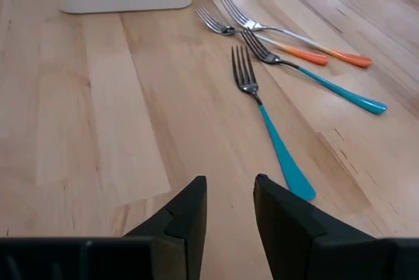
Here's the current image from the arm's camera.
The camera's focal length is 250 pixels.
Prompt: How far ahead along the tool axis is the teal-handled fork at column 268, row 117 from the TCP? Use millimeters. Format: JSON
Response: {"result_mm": 131}

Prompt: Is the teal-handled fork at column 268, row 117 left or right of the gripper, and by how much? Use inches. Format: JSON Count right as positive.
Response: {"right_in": 1.7}

